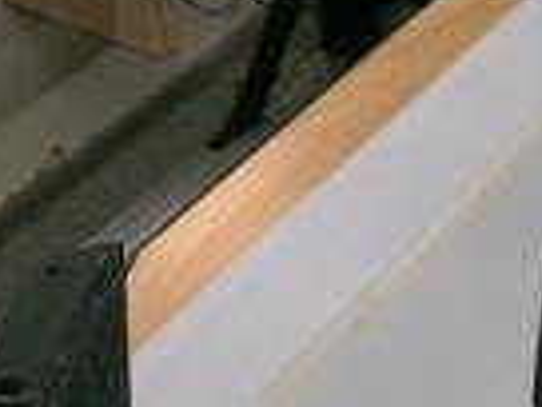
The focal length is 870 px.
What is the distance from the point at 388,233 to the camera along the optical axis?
1.529ft

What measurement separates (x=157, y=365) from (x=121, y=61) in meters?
1.446

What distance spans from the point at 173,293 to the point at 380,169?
0.139 meters

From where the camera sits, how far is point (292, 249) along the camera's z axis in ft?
1.532

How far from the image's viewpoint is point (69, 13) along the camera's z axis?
1.895 meters

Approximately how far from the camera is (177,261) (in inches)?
19.46

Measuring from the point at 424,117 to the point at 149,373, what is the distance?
0.769 feet

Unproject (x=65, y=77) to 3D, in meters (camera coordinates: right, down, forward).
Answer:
(-0.422, -0.256, 1.774)

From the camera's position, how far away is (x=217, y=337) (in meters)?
0.429

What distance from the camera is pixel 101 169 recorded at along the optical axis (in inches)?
60.54

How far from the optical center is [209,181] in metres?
1.465

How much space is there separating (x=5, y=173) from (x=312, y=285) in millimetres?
1238

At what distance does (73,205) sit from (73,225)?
5.3cm

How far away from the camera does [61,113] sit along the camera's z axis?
1.687 meters

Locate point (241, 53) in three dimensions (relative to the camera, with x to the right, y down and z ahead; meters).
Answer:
(-0.062, -0.297, 1.747)

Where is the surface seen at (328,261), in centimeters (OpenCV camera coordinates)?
(3.0, 3.1, 45.7)

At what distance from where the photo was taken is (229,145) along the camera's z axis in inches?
60.74
